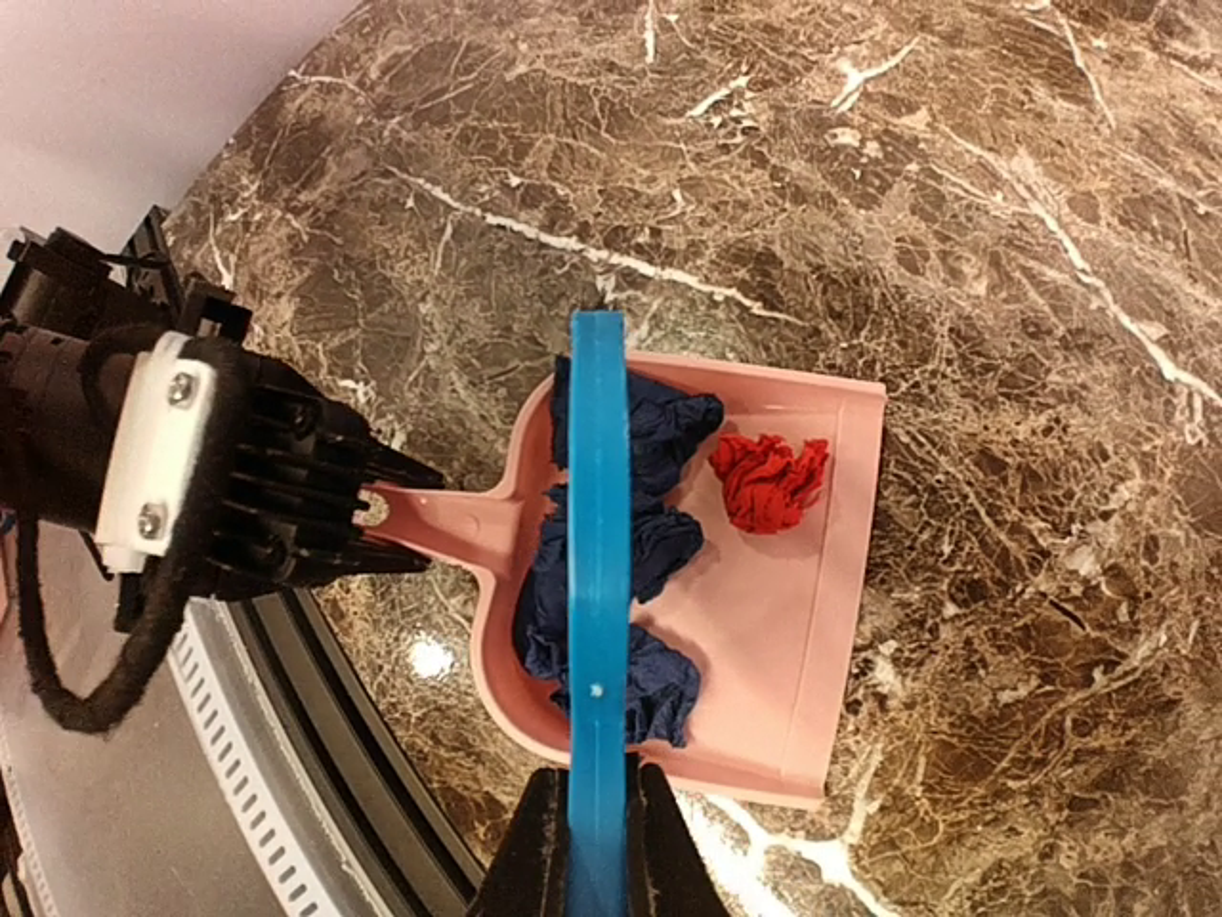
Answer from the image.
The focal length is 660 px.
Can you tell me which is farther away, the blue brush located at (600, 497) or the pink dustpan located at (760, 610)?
Farther: the pink dustpan

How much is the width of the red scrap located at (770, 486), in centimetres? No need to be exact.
I'd estimate 3 centimetres.

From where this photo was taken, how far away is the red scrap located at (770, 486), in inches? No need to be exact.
The depth is 8 inches.

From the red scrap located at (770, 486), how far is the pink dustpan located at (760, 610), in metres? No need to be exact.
My estimate is 0.04 metres.

